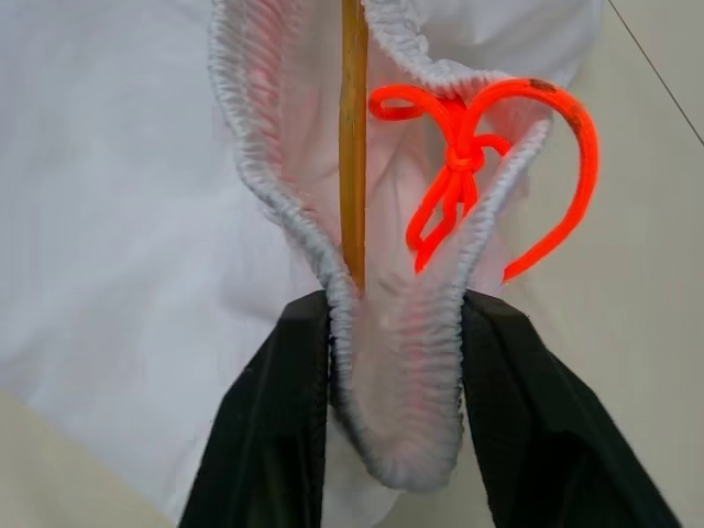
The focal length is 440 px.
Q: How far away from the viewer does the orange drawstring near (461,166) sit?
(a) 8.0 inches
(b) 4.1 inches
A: b
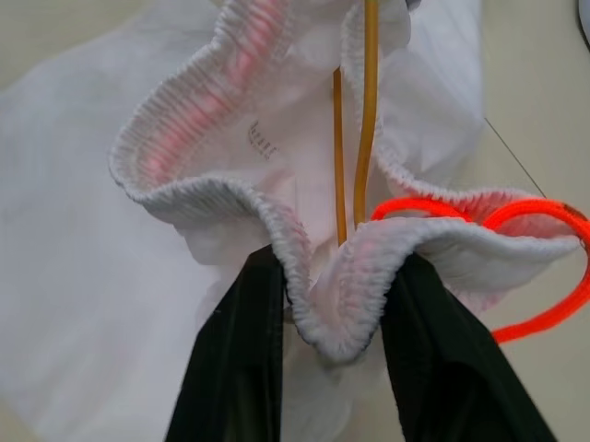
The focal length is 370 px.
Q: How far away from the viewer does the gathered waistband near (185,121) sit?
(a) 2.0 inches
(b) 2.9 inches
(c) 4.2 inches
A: c
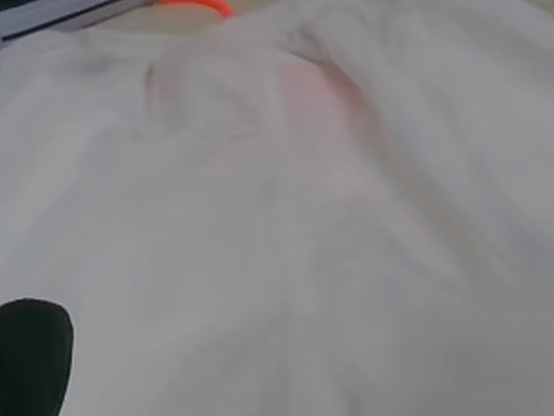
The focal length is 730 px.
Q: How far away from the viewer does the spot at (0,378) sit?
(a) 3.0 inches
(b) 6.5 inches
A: a
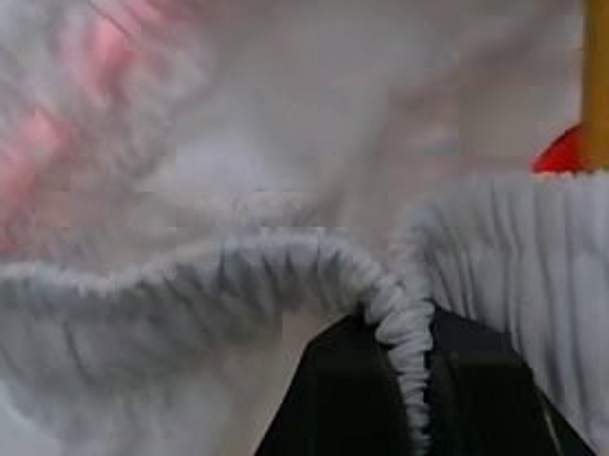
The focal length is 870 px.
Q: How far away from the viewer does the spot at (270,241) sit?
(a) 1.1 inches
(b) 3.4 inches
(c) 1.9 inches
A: b
